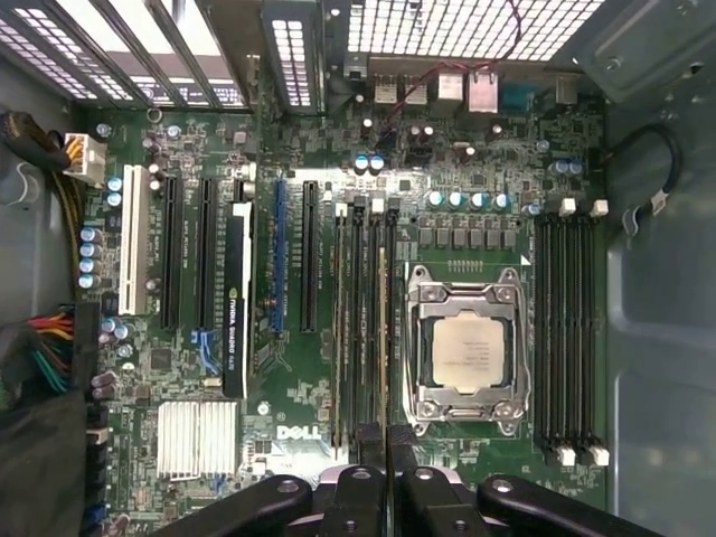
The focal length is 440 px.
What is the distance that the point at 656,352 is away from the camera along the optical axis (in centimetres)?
23.8

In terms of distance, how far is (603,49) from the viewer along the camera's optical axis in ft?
0.70

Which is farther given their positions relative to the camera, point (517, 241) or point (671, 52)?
point (517, 241)

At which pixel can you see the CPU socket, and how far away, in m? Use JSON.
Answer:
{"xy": [465, 352], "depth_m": 0.265}

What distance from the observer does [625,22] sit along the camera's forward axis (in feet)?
0.64

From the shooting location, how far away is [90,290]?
10.09 inches

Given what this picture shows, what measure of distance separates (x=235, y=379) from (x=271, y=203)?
3.64 inches

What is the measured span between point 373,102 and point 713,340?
217 millimetres

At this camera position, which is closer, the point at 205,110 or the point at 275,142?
the point at 275,142

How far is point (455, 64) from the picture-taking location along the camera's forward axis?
24.4cm

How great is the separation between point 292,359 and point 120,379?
4.04 inches

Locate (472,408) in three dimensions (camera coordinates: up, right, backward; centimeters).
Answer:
(-8.1, 6.9, -26.6)

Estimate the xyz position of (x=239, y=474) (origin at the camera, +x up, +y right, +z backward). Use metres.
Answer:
(-0.120, -0.070, -0.262)

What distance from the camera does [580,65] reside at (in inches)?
9.29

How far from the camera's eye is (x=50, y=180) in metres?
0.24

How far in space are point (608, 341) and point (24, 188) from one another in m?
0.34

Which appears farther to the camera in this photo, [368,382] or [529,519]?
[368,382]

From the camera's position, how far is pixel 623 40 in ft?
0.66
